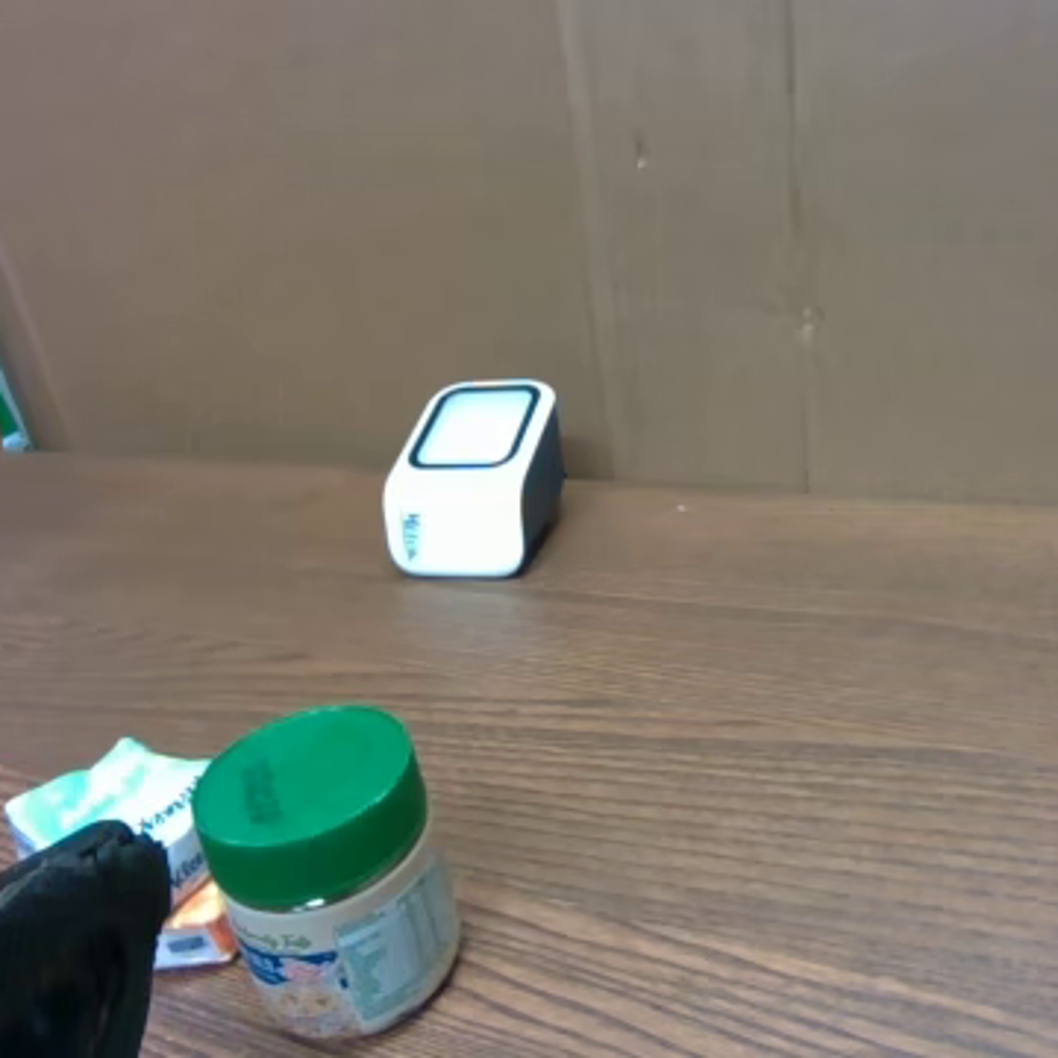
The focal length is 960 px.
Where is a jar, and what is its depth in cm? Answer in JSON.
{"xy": [312, 812], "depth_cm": 26.9}
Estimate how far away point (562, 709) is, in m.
0.45
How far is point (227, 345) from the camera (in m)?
0.82
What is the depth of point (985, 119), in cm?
51.7
